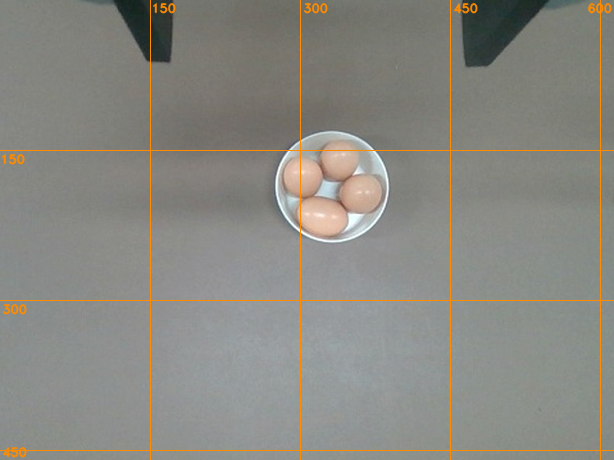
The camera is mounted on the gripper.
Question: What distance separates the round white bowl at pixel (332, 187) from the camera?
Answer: 559 millimeters.

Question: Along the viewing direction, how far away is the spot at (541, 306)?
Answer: 567 millimeters.

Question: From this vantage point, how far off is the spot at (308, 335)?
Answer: 552 millimeters.

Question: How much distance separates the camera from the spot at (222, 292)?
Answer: 554 millimeters.

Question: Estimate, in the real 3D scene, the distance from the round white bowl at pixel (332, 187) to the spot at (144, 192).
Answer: 216 millimeters.

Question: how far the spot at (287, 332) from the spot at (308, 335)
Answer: 23 millimeters.

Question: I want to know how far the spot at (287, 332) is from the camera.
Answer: 552 millimeters.

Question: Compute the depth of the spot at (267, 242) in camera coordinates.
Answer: 563 millimeters.

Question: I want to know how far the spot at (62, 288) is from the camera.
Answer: 546 millimeters.

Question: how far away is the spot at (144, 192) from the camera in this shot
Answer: 563 millimeters.

